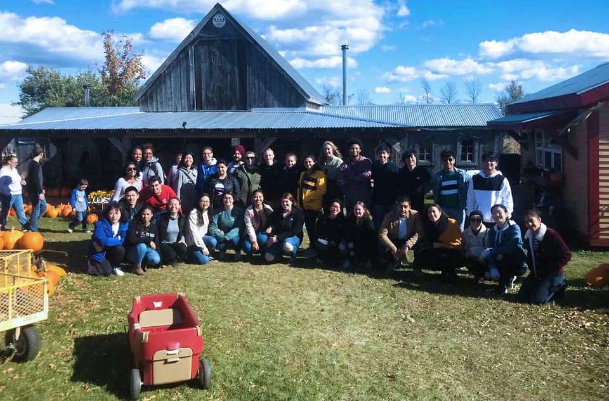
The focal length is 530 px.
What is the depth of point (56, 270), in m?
7.627
